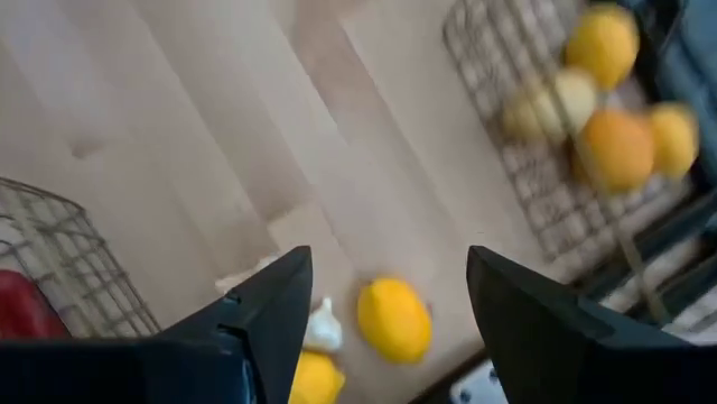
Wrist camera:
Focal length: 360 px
Prompt: How far is the spot at pixel [206, 132] located from the spot at pixel [75, 247]?
[A] 5.5 centimeters [B] 3.6 centimeters [C] 8.4 centimeters [D] 12.8 centimeters
Response: D

Prompt: What's the depth of the spot at pixel [154, 44] in this frame?
[A] 28.8 centimeters [B] 43.3 centimeters [C] 65.2 centimeters
Response: A

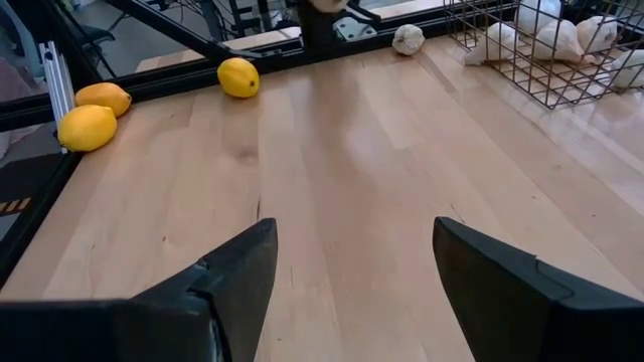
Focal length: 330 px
Prompt: How far is the spot at pixel [556, 224] located from the spot at pixel [528, 162]?
[A] 12.9 centimeters [B] 7.1 centimeters
Response: B

Prompt: What's the depth of the spot at pixel [332, 326] in this frame?
[A] 44.4 centimeters [B] 30.8 centimeters [C] 21.3 centimeters [D] 14.7 centimeters
Response: C

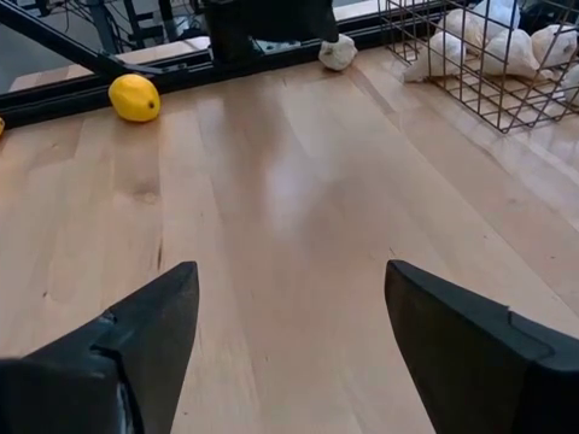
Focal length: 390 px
Prompt: How far is the spot at pixel [317, 69] located from the spot at pixel [431, 159]?
[A] 15.4 centimeters [B] 32.7 centimeters [C] 22.5 centimeters
Response: C

Prompt: What's the depth of the spot at pixel [317, 69] in this frame?
[A] 229.4 centimeters [B] 23.7 centimeters [C] 50.5 centimeters [D] 107.7 centimeters
Response: C

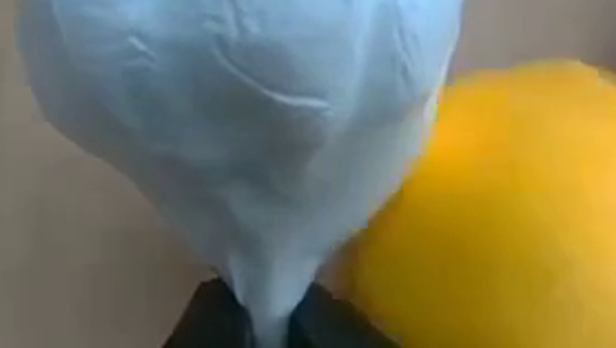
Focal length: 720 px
Prompt: How far is the spot at pixel [1, 58] located from the spot at pixel [269, 94]?
[A] 10.5 centimeters [B] 16.6 centimeters
Response: A

Prompt: What's the depth of the spot at pixel [269, 94] in this frame?
[A] 33.0 centimeters [B] 16.2 centimeters [C] 3.9 centimeters [D] 8.0 centimeters
Response: D

